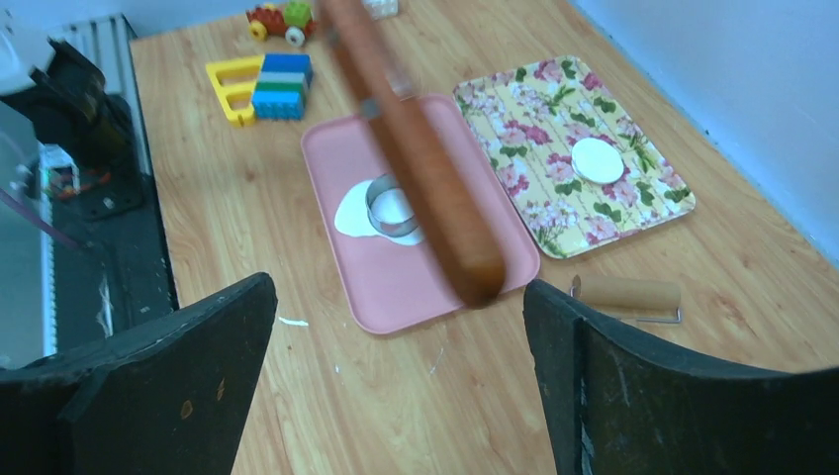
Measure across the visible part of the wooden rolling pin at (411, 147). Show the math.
Physical span ≈ 1.8 cm
Edge pixels: (387, 160), (436, 135)
Apparent span = √((436 − 387)² + (160 − 135)²) = 55 px
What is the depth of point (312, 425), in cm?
40.8
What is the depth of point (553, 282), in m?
0.479
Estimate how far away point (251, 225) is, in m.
0.515
